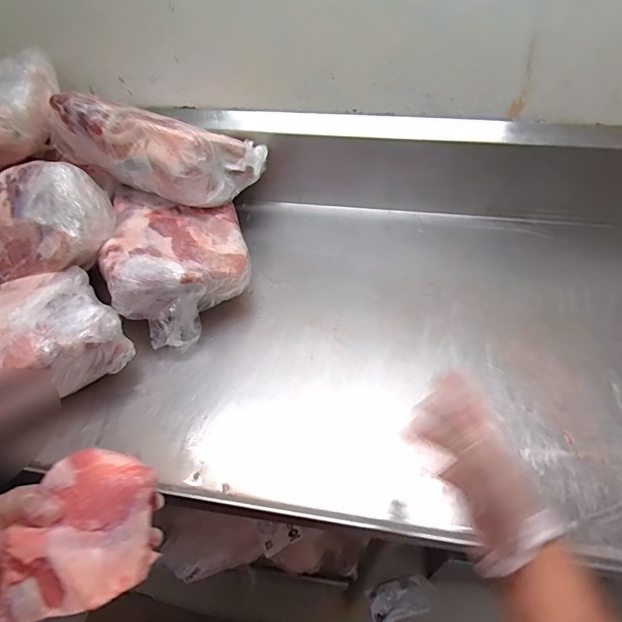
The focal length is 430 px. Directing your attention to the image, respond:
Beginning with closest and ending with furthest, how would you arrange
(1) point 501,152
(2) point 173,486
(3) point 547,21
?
1. (2) point 173,486
2. (3) point 547,21
3. (1) point 501,152

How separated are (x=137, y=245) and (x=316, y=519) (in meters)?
0.495

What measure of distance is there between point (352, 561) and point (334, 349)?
0.467 m

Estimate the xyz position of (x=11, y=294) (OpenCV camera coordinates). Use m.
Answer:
(-0.432, -0.024, 0.604)

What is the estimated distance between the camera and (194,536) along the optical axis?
89.5 centimetres

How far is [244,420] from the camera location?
65.0 cm

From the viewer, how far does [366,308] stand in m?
0.789

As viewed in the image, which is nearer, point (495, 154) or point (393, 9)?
point (393, 9)

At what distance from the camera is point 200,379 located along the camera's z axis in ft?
2.279

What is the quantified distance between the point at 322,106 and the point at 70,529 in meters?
0.819

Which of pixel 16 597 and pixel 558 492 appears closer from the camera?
pixel 16 597

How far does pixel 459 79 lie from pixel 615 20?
0.812ft

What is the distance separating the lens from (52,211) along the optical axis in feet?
2.122

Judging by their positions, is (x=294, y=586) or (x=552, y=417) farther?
(x=294, y=586)

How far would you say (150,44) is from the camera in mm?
846

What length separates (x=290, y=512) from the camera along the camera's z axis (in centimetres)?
56.3

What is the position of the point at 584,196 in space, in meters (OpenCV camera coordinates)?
(0.574, -0.242, 0.929)

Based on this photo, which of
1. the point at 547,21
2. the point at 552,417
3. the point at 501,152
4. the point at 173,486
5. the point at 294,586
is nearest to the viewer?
the point at 173,486

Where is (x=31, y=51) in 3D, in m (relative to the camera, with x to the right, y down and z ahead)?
(-0.529, -0.491, 0.767)

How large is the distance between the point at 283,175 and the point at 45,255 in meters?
0.517

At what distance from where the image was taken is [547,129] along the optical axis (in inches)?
33.00

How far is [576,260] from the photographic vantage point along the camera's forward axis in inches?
34.53

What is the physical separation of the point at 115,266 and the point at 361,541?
2.325 ft
